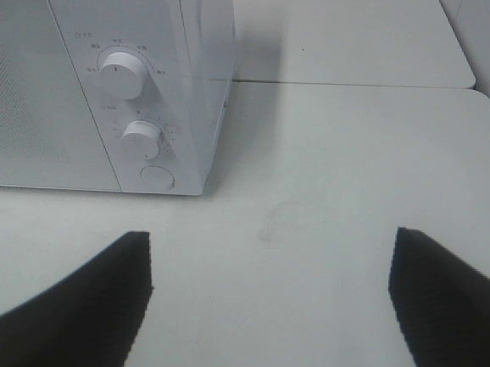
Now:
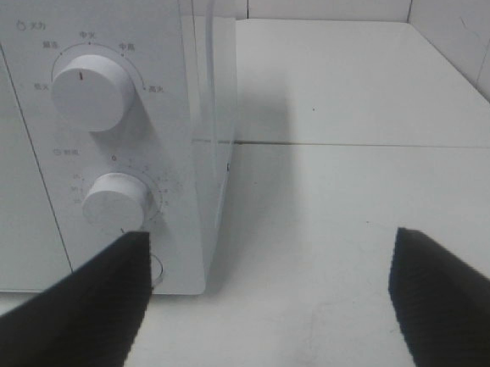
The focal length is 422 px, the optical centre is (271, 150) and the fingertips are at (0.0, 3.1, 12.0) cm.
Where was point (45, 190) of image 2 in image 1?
[96, 128]
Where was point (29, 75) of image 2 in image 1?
[83, 62]
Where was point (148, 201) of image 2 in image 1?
[161, 138]
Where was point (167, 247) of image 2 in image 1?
[176, 165]
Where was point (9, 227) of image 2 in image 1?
[75, 149]
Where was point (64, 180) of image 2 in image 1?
[108, 123]
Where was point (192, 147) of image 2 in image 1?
[186, 106]
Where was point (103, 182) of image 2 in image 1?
[132, 127]
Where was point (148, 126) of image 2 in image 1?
[158, 93]
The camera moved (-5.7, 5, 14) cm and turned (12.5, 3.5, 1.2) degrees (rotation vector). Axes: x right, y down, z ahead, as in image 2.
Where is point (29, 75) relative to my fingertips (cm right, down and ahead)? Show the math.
In image 1: (83, 62)
Lens distortion: small
Without the rotation = (83, 62) rotated by (-12.5, -3.5, -1.2) degrees = (55, 158)
Shift in y = 158 − 75 = 83 px
Pixels from centre = 158 − 150 = 8 px
Depth = (focal length × move down − pixels from centre × move ahead) ÷ shift = (422 × 5 − 8 × 14) ÷ 83 = (2110 − 112) ÷ 83 = 1998 ÷ 83 = 24.1 cm
Right of the camera = (x − centre x) × depth ÷ focal length = (29 − 271) × 24.1 ÷ 422 = -13.8 cm
Down from the camera = (y − centre y) × depth ÷ focal length = (75 − 150) × 24.1 ÷ 422 = -4.3 cm
Offset = (right, down, depth) − fingertips = (-13.8, -4.3, 24.1) − (0.0, 3.1, 12.0) = (-13.8, -7.4, 12.1) cm
Would the fingertips close on that exact spot? no
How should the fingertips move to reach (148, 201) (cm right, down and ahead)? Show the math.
In image 1: (161, 138)
Lens distortion: small
Without the rotation = (161, 138) rotated by (-12.5, -3.5, -1.2) degrees = (131, 234)
Shift in y = 234 − 201 = 33 px
Pixels from centre = 234 − 150 = 84 px
Depth = (focal length × move down − pixels from centre × move ahead) ÷ shift = (422 × 5 − 84 × 14) ÷ 33 = (2110 − 1176) ÷ 33 = 934 ÷ 33 = 28.3 cm
Right of the camera = (x − centre x) × depth ÷ focal length = (148 − 271) × 28.3 ÷ 422 = -8.2 cm
Down from the camera = (y − centre y) × depth ÷ focal length = (201 − 150) × 28.3 ÷ 422 = 3.4 cm
Offset = (right, down, depth) − fingertips = (-8.2, 3.4, 28.3) − (0.0, 3.1, 12.0) = (-8.2, 0.3, 16.3) cm
Would the fingertips close on that exact spot? no
